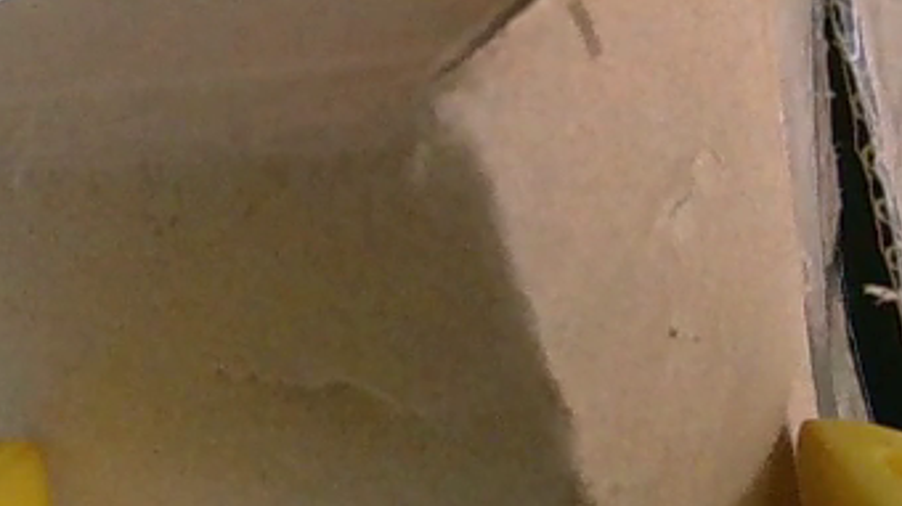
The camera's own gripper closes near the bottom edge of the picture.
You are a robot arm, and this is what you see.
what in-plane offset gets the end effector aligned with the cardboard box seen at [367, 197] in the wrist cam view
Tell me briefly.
Approximately 0.3 cm to the left and 4.3 cm up.
